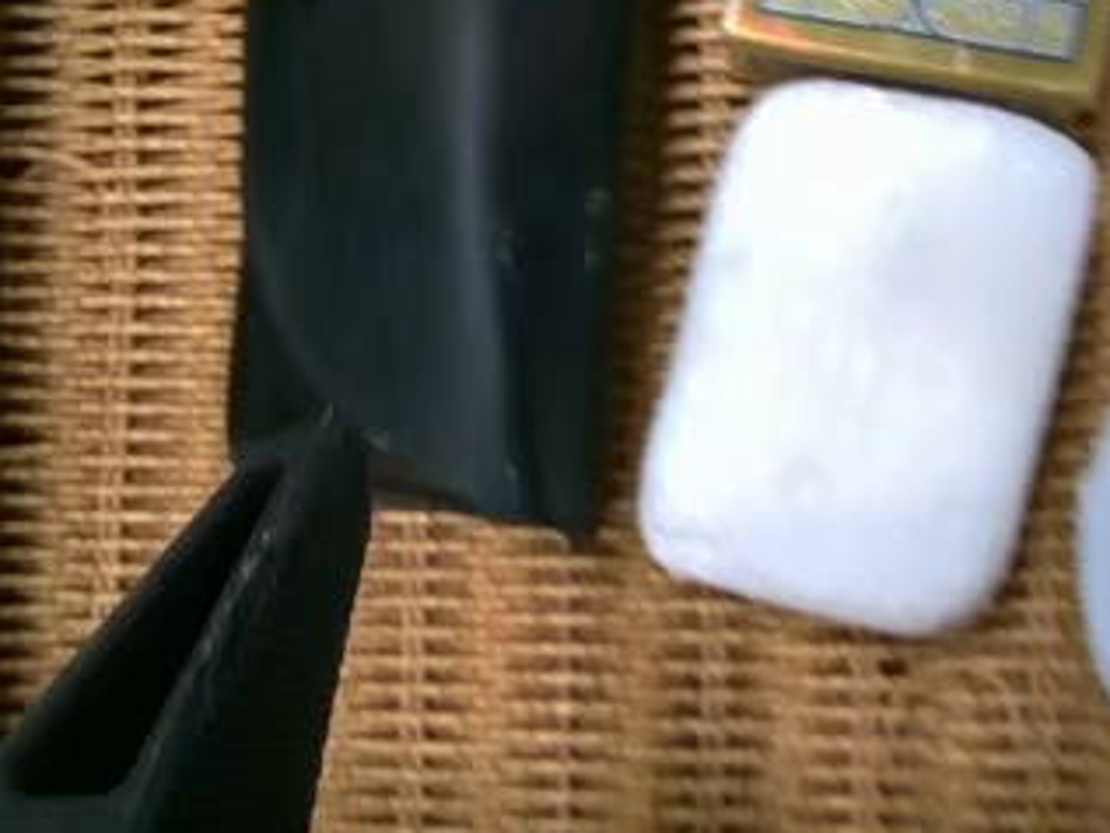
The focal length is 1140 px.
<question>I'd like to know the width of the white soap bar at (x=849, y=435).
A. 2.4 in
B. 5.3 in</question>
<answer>A.</answer>
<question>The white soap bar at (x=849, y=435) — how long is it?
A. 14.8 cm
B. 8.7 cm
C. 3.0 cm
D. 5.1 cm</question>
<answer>B.</answer>
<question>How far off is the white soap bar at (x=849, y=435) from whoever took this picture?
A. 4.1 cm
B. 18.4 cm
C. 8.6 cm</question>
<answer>B.</answer>
